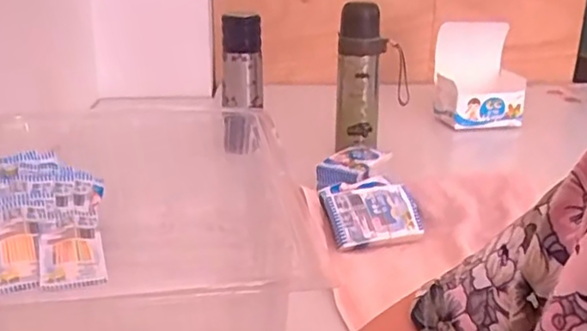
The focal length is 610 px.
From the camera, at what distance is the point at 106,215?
0.744m

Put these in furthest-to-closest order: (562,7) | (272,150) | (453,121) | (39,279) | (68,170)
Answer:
(562,7), (453,121), (272,150), (68,170), (39,279)

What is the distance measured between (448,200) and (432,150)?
51.1 centimetres

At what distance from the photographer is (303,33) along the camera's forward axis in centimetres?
154.1

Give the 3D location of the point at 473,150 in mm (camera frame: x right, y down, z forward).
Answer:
(347, -28, 1177)

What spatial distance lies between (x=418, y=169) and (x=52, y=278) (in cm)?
78.8

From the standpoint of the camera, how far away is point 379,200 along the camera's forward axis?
719mm

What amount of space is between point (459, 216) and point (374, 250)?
4.50 inches

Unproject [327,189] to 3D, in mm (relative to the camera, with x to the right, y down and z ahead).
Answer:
(42, 29, 749)

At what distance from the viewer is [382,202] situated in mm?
718

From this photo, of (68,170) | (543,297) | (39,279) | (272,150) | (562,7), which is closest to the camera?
(543,297)

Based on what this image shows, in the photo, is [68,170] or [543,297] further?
[68,170]

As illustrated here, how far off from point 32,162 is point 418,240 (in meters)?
0.475

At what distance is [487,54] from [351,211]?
653 millimetres

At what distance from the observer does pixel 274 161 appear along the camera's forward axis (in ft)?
3.398

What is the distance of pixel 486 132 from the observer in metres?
1.164

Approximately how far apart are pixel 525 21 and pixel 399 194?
948mm

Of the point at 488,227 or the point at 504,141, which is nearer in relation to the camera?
the point at 488,227

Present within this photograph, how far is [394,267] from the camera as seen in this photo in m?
0.660

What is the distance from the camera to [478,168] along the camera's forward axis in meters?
1.228

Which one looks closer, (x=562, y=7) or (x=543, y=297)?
(x=543, y=297)

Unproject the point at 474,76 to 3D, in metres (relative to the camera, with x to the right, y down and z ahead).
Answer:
(0.363, -0.177, 1.218)

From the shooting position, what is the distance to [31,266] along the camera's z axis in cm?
65.2
